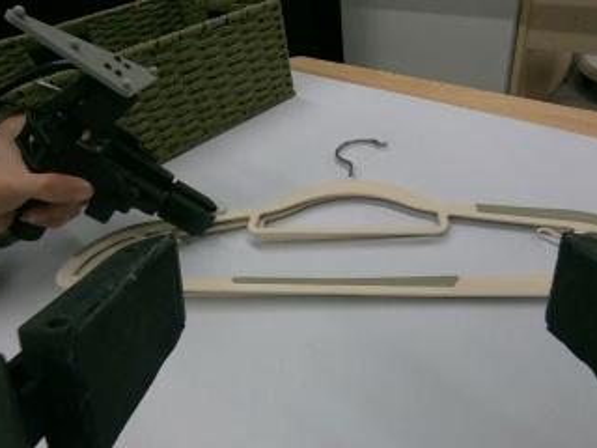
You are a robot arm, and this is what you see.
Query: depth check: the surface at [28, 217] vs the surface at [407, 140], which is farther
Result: The surface at [407, 140].
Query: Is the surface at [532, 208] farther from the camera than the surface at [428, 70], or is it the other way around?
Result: The surface at [428, 70].
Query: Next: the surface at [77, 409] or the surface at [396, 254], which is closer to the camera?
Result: The surface at [77, 409].
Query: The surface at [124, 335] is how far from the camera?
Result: Roughly 7.1cm.
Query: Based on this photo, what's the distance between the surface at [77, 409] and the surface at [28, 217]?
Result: Roughly 29.1cm.
